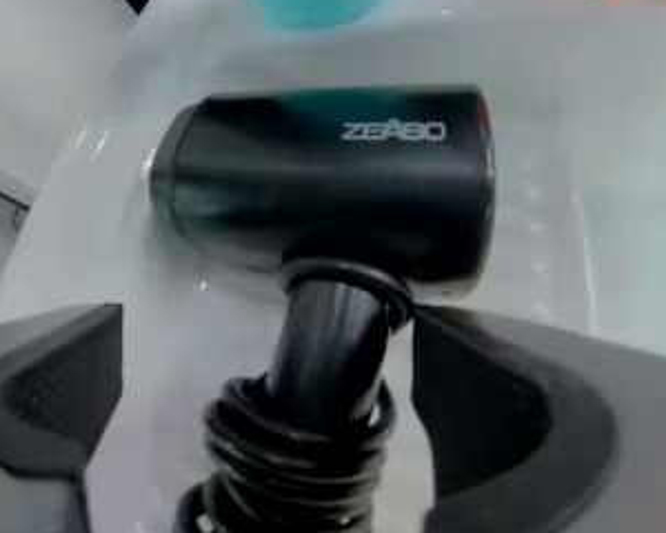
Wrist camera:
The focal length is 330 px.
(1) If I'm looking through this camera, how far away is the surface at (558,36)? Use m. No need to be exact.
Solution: 0.12
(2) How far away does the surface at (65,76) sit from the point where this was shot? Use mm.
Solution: 235
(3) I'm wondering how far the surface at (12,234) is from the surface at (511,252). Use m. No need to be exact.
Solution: 0.53
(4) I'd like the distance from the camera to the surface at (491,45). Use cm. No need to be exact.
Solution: 12
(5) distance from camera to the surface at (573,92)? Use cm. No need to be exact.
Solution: 12
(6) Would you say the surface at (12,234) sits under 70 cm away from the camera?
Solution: Yes
